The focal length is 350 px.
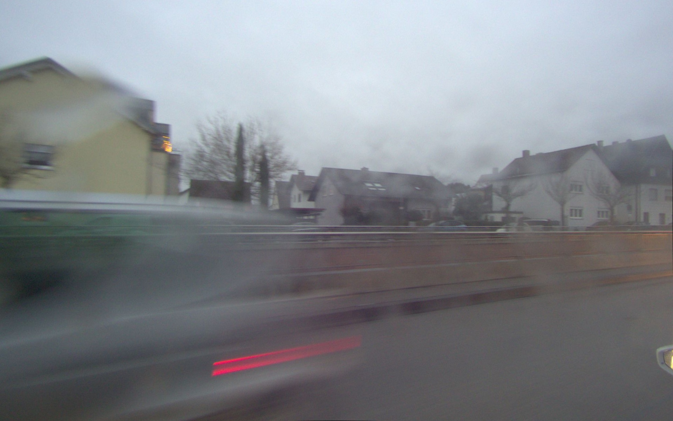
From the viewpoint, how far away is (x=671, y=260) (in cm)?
1138

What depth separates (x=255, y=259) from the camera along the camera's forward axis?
2.87 m

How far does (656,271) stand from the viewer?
9.70 meters

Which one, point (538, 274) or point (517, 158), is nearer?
point (538, 274)

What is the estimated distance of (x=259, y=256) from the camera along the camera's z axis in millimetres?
2561

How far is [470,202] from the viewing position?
136 ft

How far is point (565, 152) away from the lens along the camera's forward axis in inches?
1628

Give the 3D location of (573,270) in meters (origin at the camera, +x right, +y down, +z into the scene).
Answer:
(6.22, 1.46, 9.14)

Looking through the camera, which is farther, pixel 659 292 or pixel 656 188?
pixel 656 188

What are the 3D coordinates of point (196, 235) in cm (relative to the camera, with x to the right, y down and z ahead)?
(-79, 12, 190)

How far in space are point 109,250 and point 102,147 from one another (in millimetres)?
21974

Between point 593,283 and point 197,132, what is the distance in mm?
24753

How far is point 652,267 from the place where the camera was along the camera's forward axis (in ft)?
34.2

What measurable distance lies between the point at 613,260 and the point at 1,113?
26906mm

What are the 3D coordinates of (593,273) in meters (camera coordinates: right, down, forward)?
(6.52, 1.49, 8.84)

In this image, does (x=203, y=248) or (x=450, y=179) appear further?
(x=450, y=179)

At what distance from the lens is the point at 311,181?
57.2 meters

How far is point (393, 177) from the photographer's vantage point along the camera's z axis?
1839 inches

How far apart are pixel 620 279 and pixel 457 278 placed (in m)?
5.02

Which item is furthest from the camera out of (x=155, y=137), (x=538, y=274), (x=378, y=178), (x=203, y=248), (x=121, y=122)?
(x=378, y=178)

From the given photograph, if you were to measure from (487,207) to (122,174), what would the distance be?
43504mm

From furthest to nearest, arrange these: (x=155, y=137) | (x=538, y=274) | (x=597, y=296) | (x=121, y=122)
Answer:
1. (x=155, y=137)
2. (x=121, y=122)
3. (x=538, y=274)
4. (x=597, y=296)

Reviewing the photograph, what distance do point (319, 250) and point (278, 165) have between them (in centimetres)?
2604
